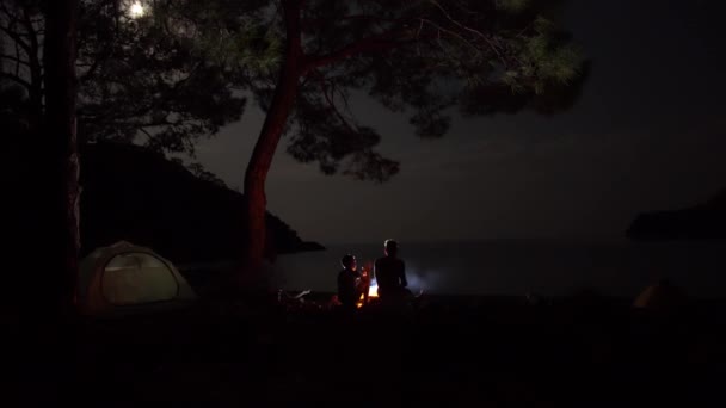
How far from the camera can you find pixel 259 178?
9.35 m

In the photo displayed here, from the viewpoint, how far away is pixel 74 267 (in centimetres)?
638

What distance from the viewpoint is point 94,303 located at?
772cm

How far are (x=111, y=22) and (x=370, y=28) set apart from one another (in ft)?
18.5

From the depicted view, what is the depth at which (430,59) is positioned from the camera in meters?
10.3

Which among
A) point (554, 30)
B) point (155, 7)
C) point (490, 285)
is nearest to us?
point (155, 7)

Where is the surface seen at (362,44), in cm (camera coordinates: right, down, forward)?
(-1, -269, 962)

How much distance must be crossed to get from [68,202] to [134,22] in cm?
557

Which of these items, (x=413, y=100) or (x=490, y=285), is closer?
(x=413, y=100)

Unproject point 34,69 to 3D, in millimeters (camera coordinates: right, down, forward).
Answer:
(-7510, -3067, 13023)

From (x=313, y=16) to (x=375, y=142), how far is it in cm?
279

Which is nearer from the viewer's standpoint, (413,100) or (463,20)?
(463,20)

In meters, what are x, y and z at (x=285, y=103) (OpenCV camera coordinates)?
(-1.26, -1.66, 9.36)

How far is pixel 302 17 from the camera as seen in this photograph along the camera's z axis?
1081cm

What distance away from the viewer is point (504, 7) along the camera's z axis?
9.05m

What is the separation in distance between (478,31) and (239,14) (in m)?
3.85

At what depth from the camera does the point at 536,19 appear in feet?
29.0

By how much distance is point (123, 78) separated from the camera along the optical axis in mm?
12445

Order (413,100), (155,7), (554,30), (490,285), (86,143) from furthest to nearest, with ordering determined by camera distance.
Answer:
(490,285)
(86,143)
(413,100)
(554,30)
(155,7)

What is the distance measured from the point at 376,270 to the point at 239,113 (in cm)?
828

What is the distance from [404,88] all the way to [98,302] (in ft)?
22.8

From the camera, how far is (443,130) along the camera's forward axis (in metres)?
11.9

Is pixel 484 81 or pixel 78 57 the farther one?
pixel 78 57
